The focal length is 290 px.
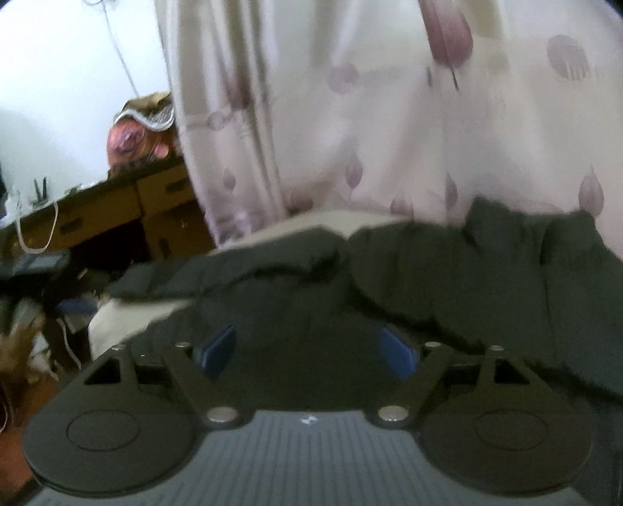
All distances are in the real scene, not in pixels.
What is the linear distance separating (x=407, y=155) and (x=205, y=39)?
33.41 inches

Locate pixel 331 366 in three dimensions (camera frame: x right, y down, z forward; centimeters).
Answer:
(1.7, 8.8, 24.1)

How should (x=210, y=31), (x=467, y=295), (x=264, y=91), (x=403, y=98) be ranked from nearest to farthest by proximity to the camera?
(x=467, y=295) → (x=403, y=98) → (x=264, y=91) → (x=210, y=31)

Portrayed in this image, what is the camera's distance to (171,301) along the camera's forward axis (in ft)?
1.386

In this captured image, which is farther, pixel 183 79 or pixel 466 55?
pixel 183 79

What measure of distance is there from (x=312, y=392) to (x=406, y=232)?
333 mm

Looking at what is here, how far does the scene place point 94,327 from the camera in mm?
384

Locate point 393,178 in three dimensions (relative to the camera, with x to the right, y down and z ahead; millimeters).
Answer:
(177, -189, 602)

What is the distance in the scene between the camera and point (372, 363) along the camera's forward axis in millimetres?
237

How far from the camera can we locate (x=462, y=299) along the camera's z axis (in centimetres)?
29.6

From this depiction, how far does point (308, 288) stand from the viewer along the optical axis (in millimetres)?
359

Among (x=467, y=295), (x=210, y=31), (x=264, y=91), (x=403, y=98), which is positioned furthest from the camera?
(x=210, y=31)

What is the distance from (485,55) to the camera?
12.01 inches

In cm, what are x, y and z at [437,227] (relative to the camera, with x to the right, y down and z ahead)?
(21.6, -6.4, 46.6)

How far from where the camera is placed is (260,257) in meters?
0.430

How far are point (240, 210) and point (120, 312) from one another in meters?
0.716

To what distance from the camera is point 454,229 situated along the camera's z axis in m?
0.450

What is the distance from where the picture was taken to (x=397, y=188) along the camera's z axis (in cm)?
60.5

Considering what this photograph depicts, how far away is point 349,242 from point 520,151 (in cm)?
34.2

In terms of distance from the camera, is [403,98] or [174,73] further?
[174,73]

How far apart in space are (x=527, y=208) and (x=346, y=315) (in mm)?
401

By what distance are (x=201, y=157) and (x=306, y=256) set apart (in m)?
0.774
